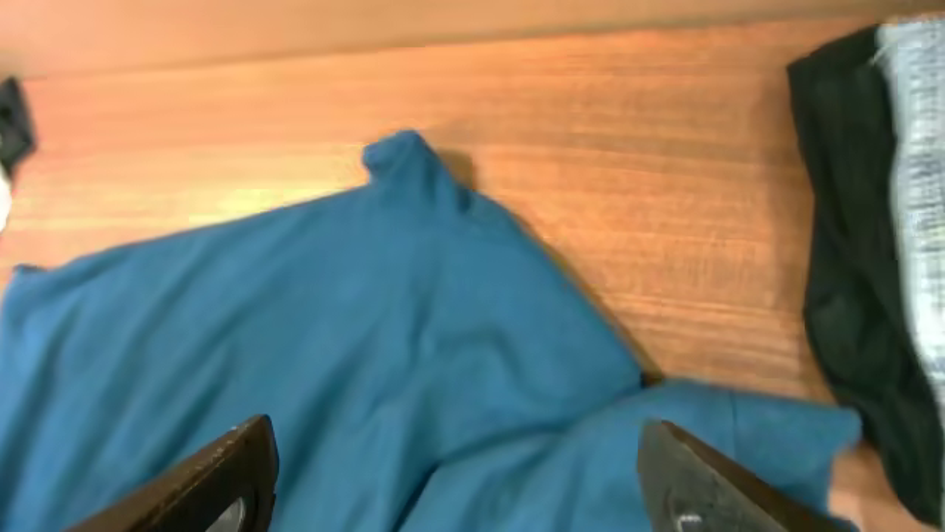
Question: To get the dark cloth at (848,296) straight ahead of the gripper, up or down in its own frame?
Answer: down

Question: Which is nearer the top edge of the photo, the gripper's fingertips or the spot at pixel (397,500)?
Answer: the gripper's fingertips

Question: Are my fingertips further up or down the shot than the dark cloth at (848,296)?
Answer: down

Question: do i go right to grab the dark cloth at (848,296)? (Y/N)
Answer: Y

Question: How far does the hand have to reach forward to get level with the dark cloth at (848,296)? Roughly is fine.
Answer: 0.16 meters

